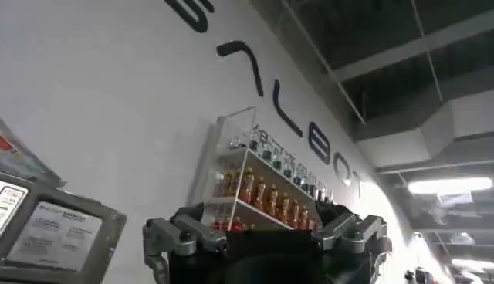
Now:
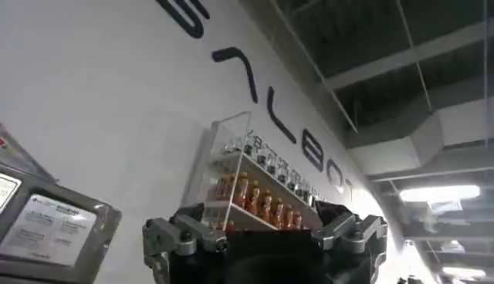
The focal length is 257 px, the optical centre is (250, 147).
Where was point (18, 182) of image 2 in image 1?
[25, 191]
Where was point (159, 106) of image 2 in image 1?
[164, 103]
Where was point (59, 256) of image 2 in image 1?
[66, 261]
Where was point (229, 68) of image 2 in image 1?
[234, 62]
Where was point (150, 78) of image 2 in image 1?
[155, 76]
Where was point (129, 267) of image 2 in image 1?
[137, 264]
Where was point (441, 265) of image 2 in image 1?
[451, 257]
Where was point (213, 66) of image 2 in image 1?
[218, 61]
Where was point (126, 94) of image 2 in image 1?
[131, 93]
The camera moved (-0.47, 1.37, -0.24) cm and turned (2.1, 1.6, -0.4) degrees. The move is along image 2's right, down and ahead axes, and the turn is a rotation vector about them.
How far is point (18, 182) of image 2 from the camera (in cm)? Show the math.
Same point in image 1: (25, 191)
Lens distortion: small
With the camera's turn undone = (25, 191) rotated by (-2.1, -1.6, 0.4) degrees = (10, 200)
Disparity in y = 200 - 182 = 18 px
Pixels from centre = 200 - 147 = 53 px
Depth = (focal length × move down - pixels from centre × move ahead) / disparity = (257 × 1.37 - 53 × (-0.24)) / 18 = (352.09 - (-12.72)) / 18 = 364.81 / 18 = 20.3 cm
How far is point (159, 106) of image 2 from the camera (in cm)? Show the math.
Same point in image 1: (164, 103)
Lens distortion: small
With the camera's turn undone = (164, 103) rotated by (-2.1, -1.6, 0.4) degrees = (157, 112)
Disparity in y = 112 - 106 = 6 px, too small to triangulate
Depth by eye ≈ 54.3 cm
